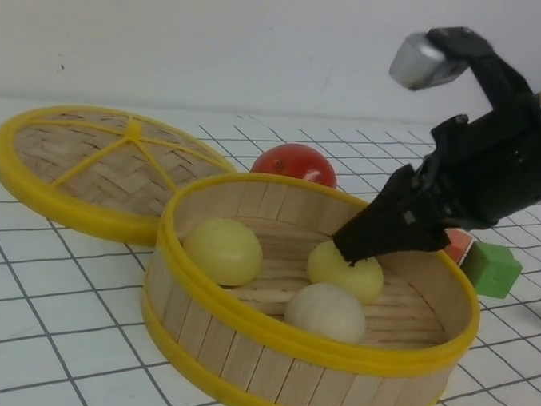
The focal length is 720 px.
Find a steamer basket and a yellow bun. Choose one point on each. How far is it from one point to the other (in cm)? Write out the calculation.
Steamer basket: pixel (325, 388), depth: about 40.8 cm
Yellow bun: pixel (357, 278), depth: about 48.6 cm
Offset in the image plane: about 7.4 cm
Depth offset = 48.6 - 40.8 = 7.8 cm
Straight-line distance = sqrt(offset in the image plane^2 + depth offset^2) = sqrt(7.4^2 + 7.8^2) = 10.8 cm
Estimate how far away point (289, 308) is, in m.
0.445
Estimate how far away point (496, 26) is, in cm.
100.4
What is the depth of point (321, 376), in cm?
40.2
